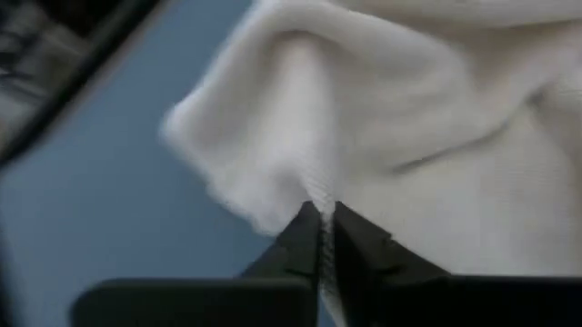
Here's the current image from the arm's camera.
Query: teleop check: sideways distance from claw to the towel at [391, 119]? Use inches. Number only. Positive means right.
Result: +1.5
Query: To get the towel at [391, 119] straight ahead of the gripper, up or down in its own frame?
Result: up
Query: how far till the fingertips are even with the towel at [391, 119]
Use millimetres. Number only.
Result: 49
